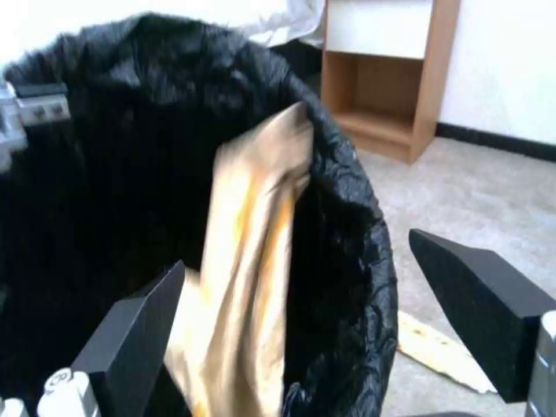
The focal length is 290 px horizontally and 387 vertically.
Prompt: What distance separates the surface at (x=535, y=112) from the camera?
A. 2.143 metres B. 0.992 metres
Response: B.

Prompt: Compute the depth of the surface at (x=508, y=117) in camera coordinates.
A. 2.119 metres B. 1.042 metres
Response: B.

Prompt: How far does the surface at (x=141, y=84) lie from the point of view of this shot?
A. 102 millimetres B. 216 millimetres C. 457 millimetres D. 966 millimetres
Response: B.

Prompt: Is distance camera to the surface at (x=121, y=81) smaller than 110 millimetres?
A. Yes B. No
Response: B.

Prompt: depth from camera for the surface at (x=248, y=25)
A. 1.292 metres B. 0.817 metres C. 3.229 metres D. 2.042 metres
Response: B.

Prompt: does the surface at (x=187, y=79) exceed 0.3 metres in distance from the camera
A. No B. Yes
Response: A.

